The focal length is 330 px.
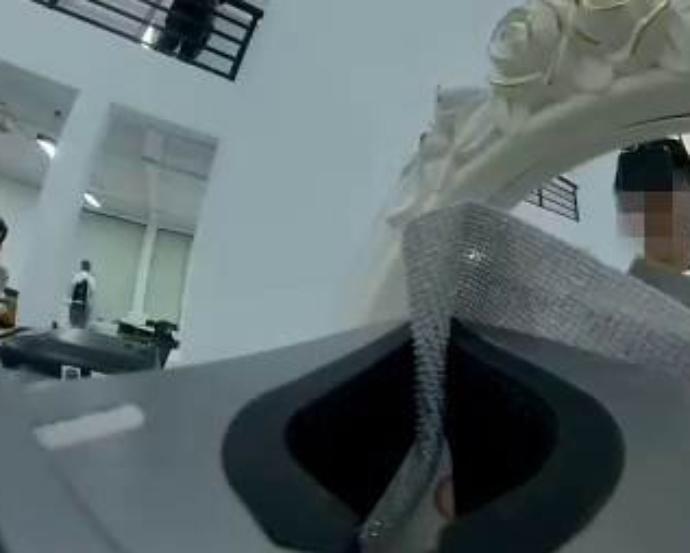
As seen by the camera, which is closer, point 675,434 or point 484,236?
point 675,434

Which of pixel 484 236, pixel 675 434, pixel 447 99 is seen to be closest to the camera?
pixel 675 434

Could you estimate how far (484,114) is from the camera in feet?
0.50

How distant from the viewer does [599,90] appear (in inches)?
3.99

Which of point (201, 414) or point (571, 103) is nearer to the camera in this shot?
point (201, 414)

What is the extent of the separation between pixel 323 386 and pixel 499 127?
0.15 m

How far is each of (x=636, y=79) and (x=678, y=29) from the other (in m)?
0.03

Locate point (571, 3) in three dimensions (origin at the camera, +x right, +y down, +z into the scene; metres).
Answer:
(0.098, -0.118, 0.088)

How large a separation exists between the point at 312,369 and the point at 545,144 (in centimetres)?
15.3

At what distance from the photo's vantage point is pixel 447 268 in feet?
0.33

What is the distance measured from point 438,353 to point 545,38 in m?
0.15

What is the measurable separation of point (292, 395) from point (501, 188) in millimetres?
165

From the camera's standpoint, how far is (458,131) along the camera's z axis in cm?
17.0

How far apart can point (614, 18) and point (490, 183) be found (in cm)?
11.5

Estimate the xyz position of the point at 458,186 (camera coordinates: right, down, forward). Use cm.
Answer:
(6.7, -5.2, 18.4)

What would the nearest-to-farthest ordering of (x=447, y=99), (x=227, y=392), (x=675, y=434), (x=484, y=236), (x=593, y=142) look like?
(x=675, y=434) → (x=227, y=392) → (x=484, y=236) → (x=593, y=142) → (x=447, y=99)

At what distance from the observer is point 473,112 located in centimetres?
15.8

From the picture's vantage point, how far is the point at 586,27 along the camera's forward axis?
8.8 centimetres

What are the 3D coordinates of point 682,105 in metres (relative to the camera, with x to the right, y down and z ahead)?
(0.142, -0.063, 0.079)

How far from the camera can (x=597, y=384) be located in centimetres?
6.4

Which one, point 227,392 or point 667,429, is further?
point 227,392

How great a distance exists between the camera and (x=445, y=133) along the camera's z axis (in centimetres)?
17.7

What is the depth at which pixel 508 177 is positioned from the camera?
0.17m
